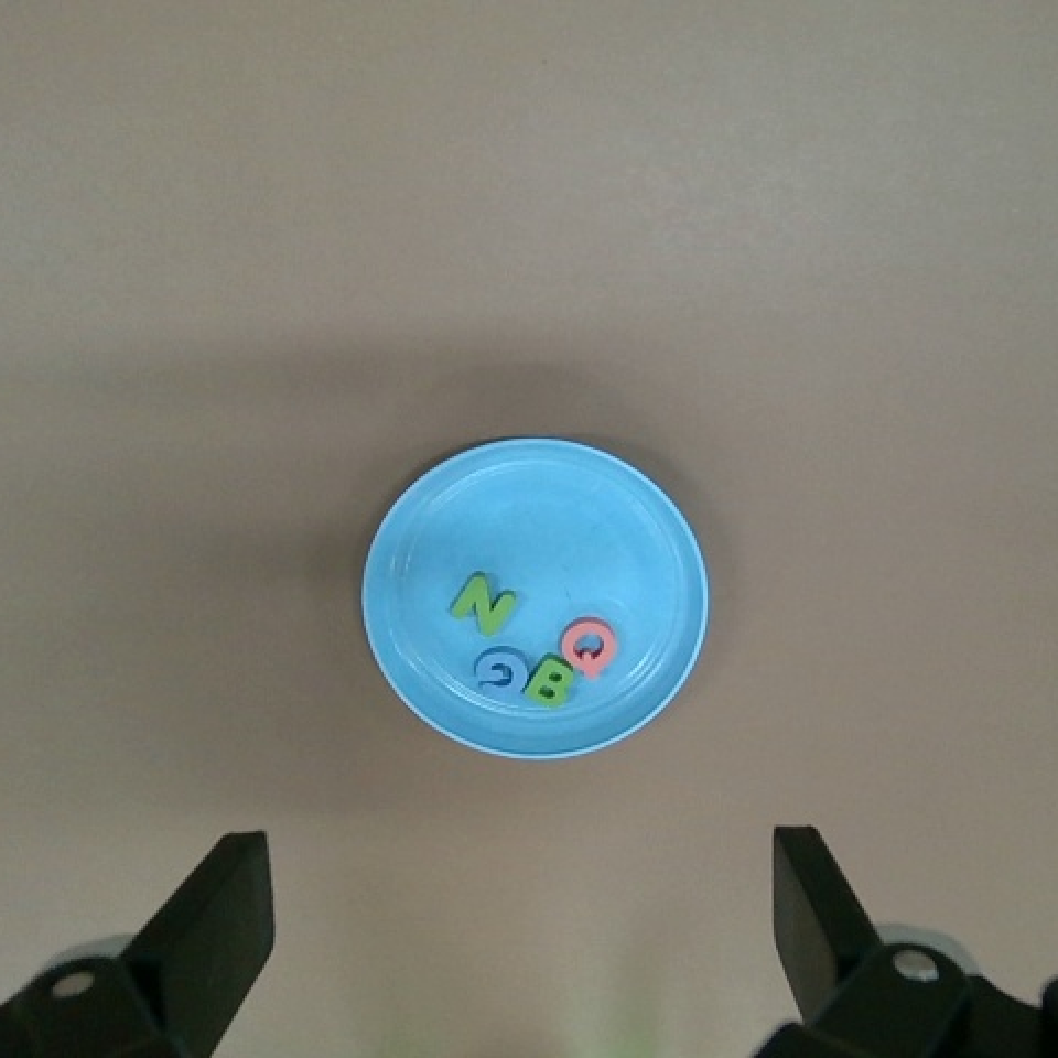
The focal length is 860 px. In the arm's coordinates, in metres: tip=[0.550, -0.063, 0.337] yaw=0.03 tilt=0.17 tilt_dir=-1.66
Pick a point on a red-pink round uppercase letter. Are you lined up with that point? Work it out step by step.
Red-pink round uppercase letter: pixel (589, 660)
Spot straight below the gripper: (563, 470)
Gap right in the image ≈ 0.015 m
Gap up in the image ≈ -0.116 m
Image right, in the arm's axes = (cos(yaw), sin(yaw)) = (cos(0.03), sin(0.03)) = (1.000, 0.030)
Image up, in the arm's axes = (-sin(yaw), cos(yaw)) = (-0.030, 1.000)
Move = gap right × image right + gap up × image up = 0.015 × (1.000, 0.030) + (-0.116) × (-0.030, 1.000) = (0.018, -0.116) m
Target = tip + move = (0.550, -0.063) + (0.018, -0.116) = (0.568, -0.179) m
Length of the move = √(0.018² + (-0.116)²) = 0.117 m
Lined up (within 0.02 m)? 0.117 ≥ 0.02, so no
